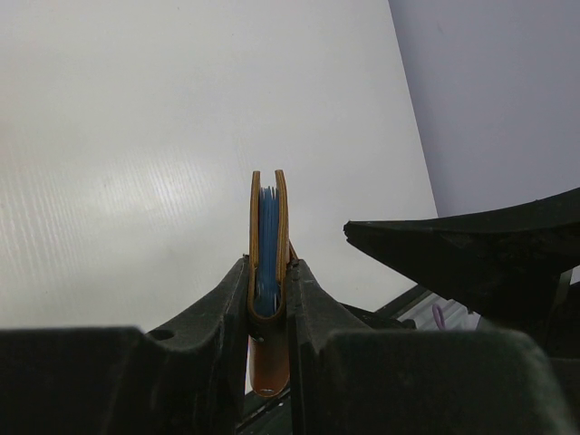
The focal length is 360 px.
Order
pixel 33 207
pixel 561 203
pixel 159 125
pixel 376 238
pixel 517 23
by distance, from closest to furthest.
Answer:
1. pixel 561 203
2. pixel 376 238
3. pixel 33 207
4. pixel 159 125
5. pixel 517 23

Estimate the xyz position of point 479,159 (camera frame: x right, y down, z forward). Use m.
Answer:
(0.355, -0.117, 0.666)

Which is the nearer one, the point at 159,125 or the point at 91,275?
the point at 91,275

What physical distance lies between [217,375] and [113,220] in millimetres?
326

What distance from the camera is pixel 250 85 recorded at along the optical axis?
0.463m

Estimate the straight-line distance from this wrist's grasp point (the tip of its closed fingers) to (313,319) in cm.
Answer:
6.8

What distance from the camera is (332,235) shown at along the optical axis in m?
0.526

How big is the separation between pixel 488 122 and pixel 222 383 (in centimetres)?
71.8

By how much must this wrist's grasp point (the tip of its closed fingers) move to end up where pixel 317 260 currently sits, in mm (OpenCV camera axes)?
(42, 36, 353)

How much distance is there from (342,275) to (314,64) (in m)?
0.325

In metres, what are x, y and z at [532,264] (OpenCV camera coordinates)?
(0.092, 0.016, 0.135)

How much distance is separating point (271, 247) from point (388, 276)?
1.657 feet

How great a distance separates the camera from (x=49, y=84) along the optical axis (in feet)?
1.050

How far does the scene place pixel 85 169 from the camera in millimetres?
331

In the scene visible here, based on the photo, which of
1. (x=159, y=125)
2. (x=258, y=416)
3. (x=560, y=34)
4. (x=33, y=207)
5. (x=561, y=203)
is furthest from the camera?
(x=560, y=34)

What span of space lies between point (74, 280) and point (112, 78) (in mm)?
202

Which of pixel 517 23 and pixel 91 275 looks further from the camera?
pixel 517 23

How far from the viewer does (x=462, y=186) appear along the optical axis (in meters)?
0.701

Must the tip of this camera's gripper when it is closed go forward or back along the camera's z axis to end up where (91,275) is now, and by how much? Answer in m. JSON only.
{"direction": "forward", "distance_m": 0.176}

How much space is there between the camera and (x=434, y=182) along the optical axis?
74.0cm

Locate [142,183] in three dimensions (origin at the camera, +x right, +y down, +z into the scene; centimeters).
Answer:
(-15.4, -3.9, 36.3)

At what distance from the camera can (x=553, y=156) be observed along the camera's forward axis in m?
0.581

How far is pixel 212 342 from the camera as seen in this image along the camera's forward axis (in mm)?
65

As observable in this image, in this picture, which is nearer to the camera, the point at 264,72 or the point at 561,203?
the point at 561,203

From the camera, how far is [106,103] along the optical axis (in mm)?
349

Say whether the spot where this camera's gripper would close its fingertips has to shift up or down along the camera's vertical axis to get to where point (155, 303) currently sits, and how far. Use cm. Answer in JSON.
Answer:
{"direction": "down", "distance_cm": 6.4}

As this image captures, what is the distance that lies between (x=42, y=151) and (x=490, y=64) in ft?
2.244
